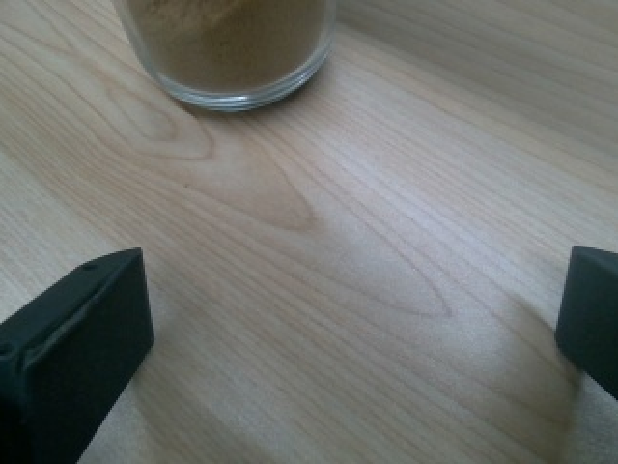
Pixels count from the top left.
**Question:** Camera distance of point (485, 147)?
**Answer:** The depth is 15cm.

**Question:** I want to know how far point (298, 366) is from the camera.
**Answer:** It's 11cm away.

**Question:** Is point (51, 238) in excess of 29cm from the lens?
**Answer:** No

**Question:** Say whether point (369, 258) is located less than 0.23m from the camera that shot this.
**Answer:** Yes

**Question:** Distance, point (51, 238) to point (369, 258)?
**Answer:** Close to 10cm.

